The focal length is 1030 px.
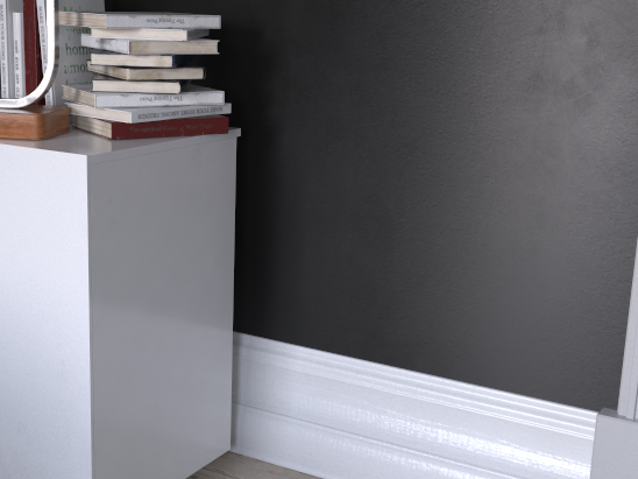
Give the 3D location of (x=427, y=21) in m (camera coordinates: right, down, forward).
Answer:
(0.24, -0.49, 2.33)

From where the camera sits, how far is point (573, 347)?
7.60 ft

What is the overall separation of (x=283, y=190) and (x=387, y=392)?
56 centimetres

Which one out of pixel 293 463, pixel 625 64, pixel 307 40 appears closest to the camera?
pixel 625 64

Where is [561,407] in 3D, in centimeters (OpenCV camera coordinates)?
(55, 38, 235)

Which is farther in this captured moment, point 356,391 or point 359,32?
point 356,391

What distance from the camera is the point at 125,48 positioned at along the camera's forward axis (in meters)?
2.24

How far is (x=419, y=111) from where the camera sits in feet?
7.81

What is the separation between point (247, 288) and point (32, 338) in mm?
670

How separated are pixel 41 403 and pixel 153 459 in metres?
0.31

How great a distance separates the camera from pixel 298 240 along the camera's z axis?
2.60 meters

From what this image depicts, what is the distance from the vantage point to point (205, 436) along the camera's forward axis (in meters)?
2.57

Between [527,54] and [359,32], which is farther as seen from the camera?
[359,32]

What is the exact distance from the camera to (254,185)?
263 centimetres

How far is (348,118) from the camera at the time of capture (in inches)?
97.3

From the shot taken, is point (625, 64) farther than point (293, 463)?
No

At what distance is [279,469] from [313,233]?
0.63m

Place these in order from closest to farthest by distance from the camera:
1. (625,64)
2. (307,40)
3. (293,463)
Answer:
1. (625,64)
2. (307,40)
3. (293,463)

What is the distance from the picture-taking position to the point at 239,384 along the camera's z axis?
275cm

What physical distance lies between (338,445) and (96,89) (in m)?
1.07

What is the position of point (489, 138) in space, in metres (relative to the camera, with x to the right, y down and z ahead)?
(0.38, -0.22, 2.32)

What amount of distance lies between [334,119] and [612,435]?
0.96m

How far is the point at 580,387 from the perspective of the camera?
7.62ft
